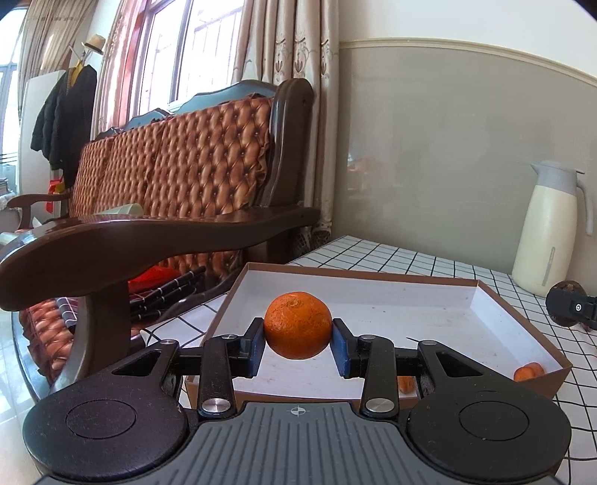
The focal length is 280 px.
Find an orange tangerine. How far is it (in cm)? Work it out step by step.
Pixel: (297, 325)
Endpoints: (263, 325), (333, 325)
Apparent span = 333 - 263 = 70 px
Actual span ~ 3.5 cm
Depth = focal length * actual span / apparent span = 280 * 3.5 / 70 = 14.0 cm
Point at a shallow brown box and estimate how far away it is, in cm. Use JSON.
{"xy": [522, 325], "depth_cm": 23.8}
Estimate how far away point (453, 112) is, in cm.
53.3
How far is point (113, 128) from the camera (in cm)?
115.6
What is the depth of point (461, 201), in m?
0.580
